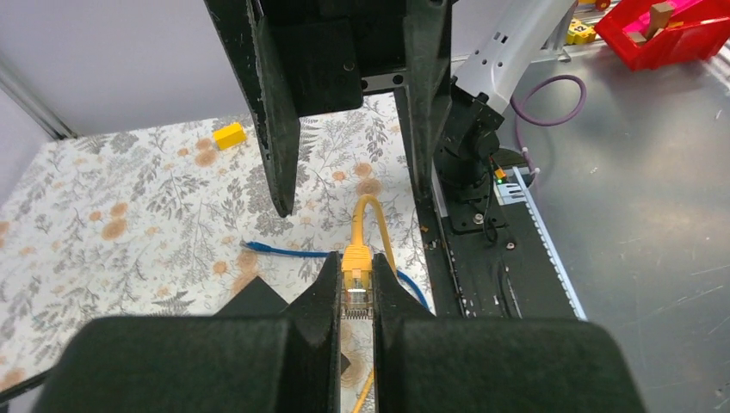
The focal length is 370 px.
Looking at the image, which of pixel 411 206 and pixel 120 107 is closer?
pixel 411 206

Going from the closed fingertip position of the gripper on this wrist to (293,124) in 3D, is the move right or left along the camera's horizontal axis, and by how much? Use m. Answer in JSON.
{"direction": "left", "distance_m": 0.035}

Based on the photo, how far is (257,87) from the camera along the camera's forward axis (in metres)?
0.152

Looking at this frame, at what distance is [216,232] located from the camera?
548 millimetres

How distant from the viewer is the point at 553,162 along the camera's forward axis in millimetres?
549

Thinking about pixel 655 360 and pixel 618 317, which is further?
pixel 618 317

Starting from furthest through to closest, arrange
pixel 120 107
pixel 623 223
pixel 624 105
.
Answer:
pixel 120 107
pixel 624 105
pixel 623 223

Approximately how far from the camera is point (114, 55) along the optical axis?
2.203ft

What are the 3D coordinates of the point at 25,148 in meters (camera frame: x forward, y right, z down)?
(0.703, -0.655, -0.119)

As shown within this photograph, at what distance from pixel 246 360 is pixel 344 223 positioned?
49.9cm

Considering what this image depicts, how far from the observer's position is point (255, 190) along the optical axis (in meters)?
0.588

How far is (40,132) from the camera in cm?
74.2

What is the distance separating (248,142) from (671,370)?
65.9cm

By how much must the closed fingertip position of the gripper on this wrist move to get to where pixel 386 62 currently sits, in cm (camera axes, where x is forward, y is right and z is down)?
(5.1, 1.3, -9.9)

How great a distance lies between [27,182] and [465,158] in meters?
0.769

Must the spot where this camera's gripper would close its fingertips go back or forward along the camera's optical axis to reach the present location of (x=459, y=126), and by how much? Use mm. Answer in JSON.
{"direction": "forward", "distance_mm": 281}

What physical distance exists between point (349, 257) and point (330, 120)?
568 millimetres

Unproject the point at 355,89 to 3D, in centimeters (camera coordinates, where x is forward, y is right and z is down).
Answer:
(19.9, -0.6, -6.5)

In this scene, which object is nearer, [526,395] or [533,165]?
[526,395]

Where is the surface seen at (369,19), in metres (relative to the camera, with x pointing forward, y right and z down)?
(0.180, 0.001, -0.093)

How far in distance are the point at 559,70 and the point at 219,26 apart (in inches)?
27.40

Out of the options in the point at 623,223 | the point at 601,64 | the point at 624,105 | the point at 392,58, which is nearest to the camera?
the point at 392,58

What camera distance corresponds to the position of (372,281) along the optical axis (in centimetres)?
11.5

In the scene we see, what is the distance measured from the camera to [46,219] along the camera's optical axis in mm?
604

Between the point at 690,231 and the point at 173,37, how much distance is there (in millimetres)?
848

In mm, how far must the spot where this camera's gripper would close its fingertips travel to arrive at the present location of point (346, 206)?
402

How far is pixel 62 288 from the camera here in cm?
52.0
